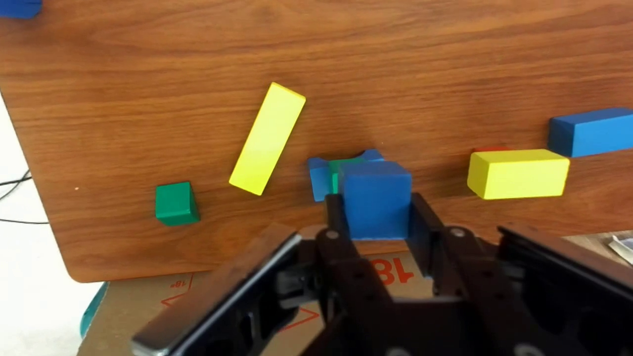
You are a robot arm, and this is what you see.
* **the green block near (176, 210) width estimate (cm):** 3.3
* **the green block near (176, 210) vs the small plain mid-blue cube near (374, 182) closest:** small plain mid-blue cube
